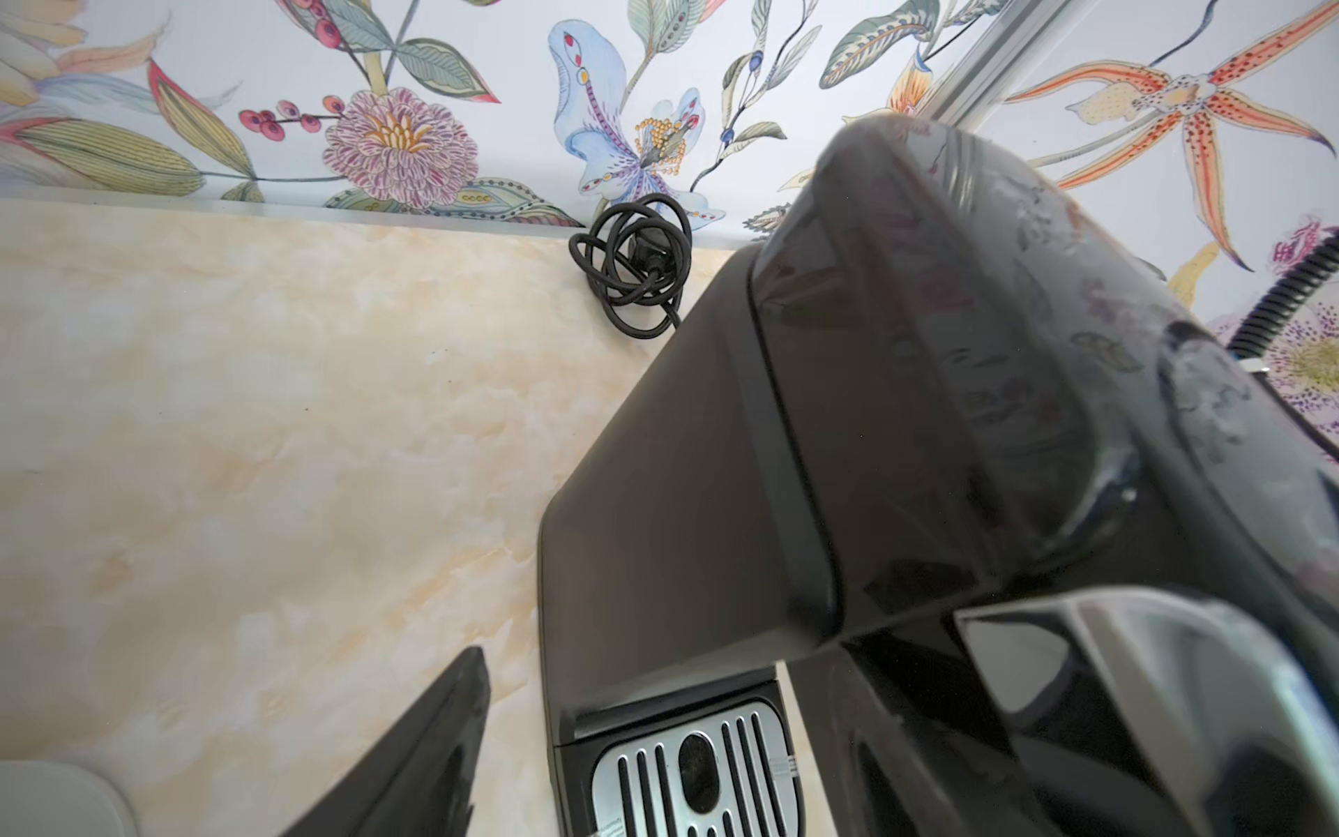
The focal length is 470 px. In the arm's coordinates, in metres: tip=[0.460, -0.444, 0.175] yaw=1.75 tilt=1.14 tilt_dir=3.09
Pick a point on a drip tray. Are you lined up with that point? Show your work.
Drip tray: pixel (704, 777)
Where the gripper would land if it went straight down: (507, 723)
Offset right in the image ≈ 0.088 m
Offset up in the image ≈ -0.019 m
Image right, in the arm's axes = (cos(yaw), sin(yaw)) = (cos(1.75), sin(1.75)) = (-0.178, 0.984)
Image up, in the arm's axes = (-sin(yaw), cos(yaw)) = (-0.984, -0.178)
Move = offset right × image right + offset up × image up = 0.088 × (-0.178, 0.984) + (-0.019) × (-0.984, -0.178) = (0.003, 0.090) m
New position = tip + move = (0.460, -0.444) + (0.003, 0.090) = (0.463, -0.354) m
Distance to move = √(0.003² + 0.090²) = 0.090 m
Lined up (within 0.02 m)? 0.090 ≥ 0.02, so no
